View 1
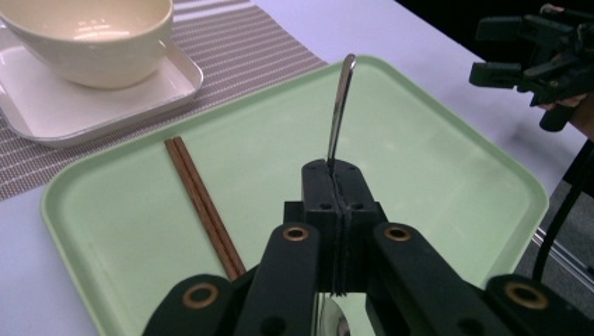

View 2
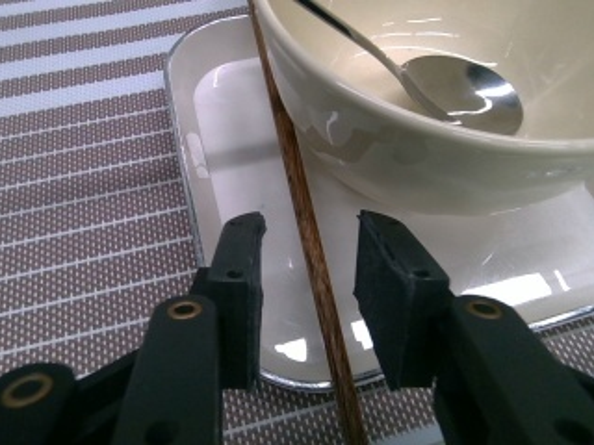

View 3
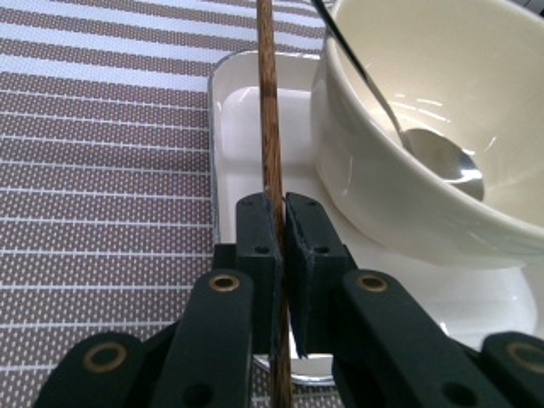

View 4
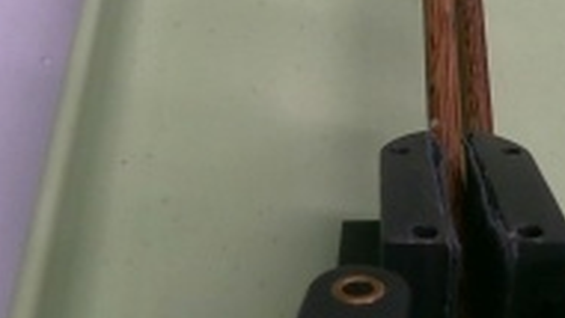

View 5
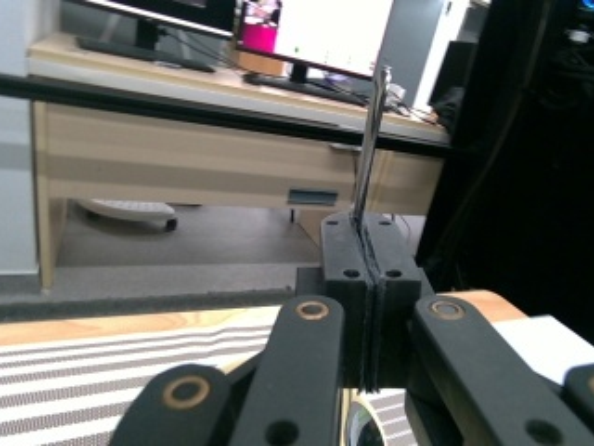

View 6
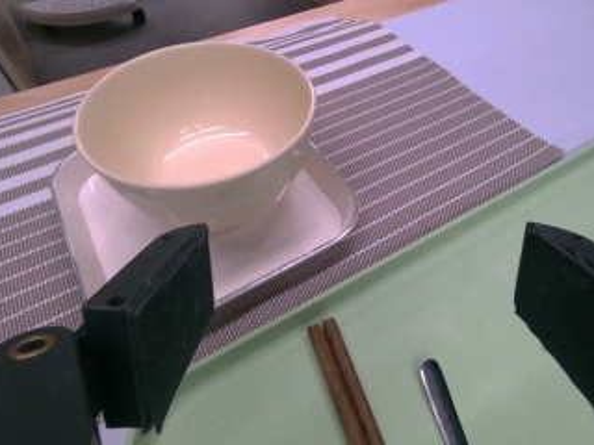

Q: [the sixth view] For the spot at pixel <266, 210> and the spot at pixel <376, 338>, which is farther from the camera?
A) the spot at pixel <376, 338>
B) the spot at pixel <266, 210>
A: B) the spot at pixel <266, 210>
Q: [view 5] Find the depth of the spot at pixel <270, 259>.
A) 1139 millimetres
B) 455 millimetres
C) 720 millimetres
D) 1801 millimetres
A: D) 1801 millimetres
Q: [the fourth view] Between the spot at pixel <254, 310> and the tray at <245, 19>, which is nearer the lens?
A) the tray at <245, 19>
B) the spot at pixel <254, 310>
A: B) the spot at pixel <254, 310>
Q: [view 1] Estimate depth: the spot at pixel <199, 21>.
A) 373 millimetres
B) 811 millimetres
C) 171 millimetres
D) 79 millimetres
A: A) 373 millimetres
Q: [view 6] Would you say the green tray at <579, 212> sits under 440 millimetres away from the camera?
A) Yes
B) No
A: A) Yes
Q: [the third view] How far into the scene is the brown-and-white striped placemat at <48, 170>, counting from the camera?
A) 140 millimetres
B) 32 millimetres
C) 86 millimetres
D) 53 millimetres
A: A) 140 millimetres
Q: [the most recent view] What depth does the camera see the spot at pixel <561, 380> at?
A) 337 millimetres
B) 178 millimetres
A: B) 178 millimetres
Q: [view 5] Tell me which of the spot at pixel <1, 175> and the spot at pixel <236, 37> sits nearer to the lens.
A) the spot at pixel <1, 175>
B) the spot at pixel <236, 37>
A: A) the spot at pixel <1, 175>
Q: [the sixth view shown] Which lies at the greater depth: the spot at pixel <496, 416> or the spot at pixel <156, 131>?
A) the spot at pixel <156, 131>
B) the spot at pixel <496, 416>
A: A) the spot at pixel <156, 131>
